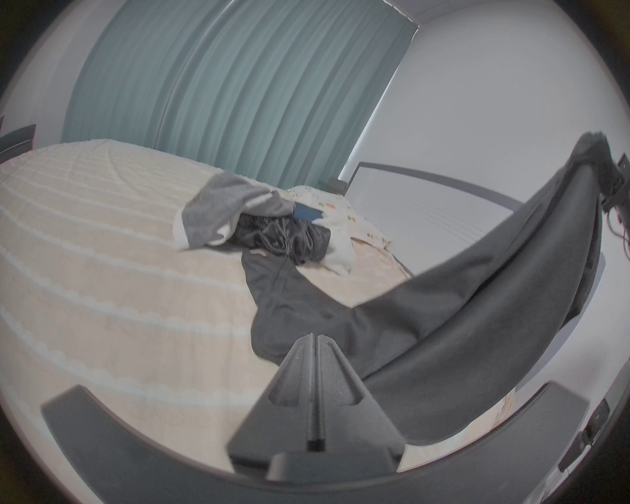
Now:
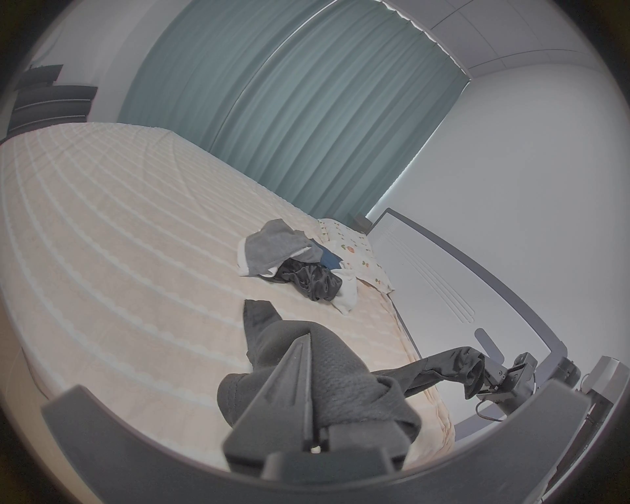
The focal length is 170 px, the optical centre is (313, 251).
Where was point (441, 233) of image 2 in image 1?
[427, 167]
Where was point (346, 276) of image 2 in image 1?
[334, 226]
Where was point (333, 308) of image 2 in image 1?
[327, 271]
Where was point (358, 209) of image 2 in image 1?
[328, 173]
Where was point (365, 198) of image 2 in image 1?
[333, 159]
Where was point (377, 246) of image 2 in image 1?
[359, 203]
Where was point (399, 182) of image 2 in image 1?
[366, 135]
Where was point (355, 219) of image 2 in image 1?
[328, 184]
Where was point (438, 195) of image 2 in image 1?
[412, 133]
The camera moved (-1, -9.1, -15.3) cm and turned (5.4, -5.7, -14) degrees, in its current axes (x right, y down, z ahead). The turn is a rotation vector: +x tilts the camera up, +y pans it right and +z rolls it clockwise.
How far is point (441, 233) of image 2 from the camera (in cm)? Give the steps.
Same point in image 1: (427, 167)
Lens distortion: too large to triangulate
Estimated depth ≈ 80.1 cm
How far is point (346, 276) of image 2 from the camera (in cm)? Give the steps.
Same point in image 1: (334, 226)
Lens distortion: small
Without the rotation = (334, 226) rotated by (-5.4, 5.7, 14) degrees = (355, 250)
Disparity in y = 250 - 276 = -26 px
Pixels from centre = 250 - 251 = -1 px
Depth = (focal length * move down - pixels from centre * move ahead) / disparity = (170 * (-9.1) - (-1) * (-15.3)) / (-26) = (-1547 - 15.3) / (-26) = -1562.3 / (-26) = 60.1 cm
